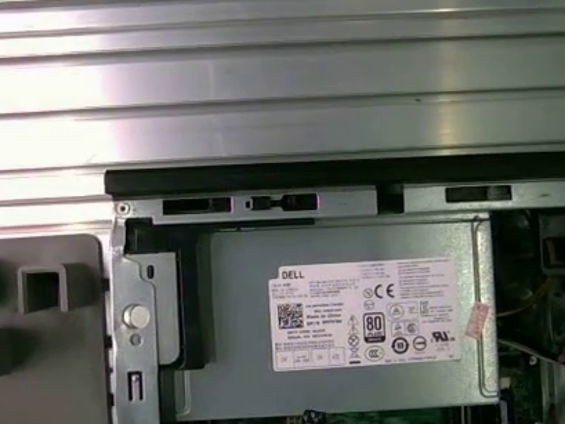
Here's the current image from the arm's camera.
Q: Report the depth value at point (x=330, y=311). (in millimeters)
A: 222
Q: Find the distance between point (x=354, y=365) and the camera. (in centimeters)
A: 22.1
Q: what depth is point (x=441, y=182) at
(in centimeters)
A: 21.9
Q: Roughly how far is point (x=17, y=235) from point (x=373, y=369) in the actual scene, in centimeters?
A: 27.2
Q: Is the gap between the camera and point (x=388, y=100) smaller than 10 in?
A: no
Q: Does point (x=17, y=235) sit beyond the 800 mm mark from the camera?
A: no
